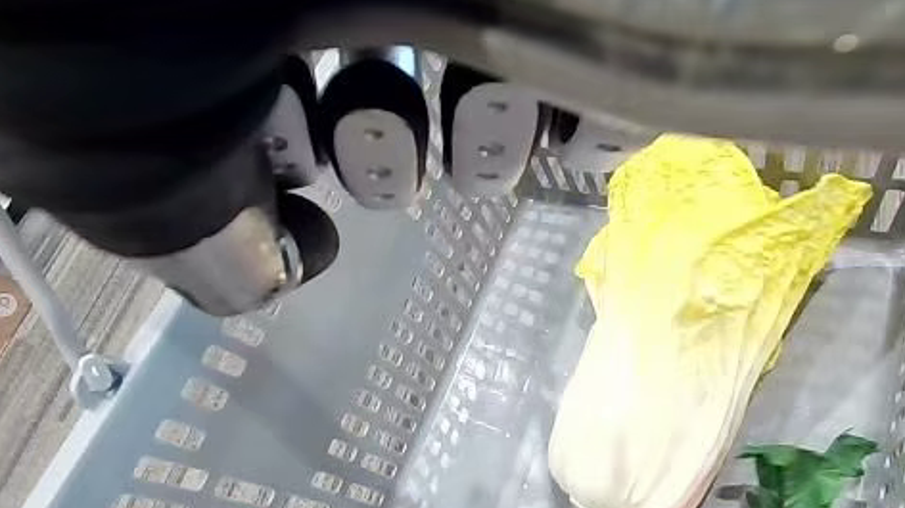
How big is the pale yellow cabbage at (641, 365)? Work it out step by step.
True size ≈ 17.8 cm
Endpoints: (571, 494), (752, 165)
Size in the image = √((752 − 571)² + (494 − 165)²) = 376 px
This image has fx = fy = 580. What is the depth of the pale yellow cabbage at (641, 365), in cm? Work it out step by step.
Distance from the camera = focal length × true size ÷ size in the image = 580 × 17.8 ÷ 376 = 27.5 cm
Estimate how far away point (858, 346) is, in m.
0.29
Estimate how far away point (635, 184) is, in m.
0.30
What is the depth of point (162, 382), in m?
0.19
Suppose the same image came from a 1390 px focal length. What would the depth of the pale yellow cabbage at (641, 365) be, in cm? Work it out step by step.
Distance from the camera = focal length × true size ÷ size in the image = 1390 × 17.8 ÷ 376 = 65.8 cm
